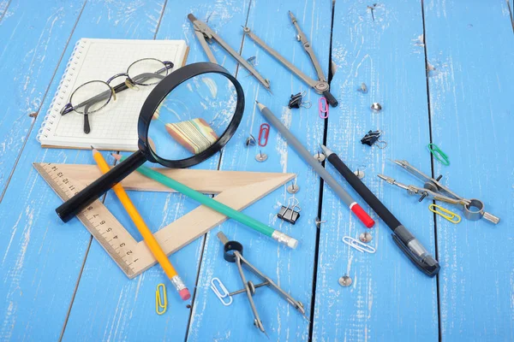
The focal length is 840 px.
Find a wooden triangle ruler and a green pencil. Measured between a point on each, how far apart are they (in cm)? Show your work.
Wooden triangle ruler: pixel (177, 229), depth ~ 69.5 cm
Green pencil: pixel (216, 204), depth ~ 69.7 cm
Gap in the image plane ~ 3.8 cm
Depth gap = 69.7 - 69.5 = 0.2 cm
Distance = sqrt(gap in the image plane**2 + depth gap**2) = sqrt(3.8**2 + 0.2**2) = 3.8 cm
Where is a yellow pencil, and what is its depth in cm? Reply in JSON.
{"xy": [144, 230], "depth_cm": 68.7}
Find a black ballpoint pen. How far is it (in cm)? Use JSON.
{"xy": [387, 218], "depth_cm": 67.7}
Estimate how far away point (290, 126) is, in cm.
76.1
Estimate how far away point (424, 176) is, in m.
0.70
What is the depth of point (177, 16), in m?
0.88
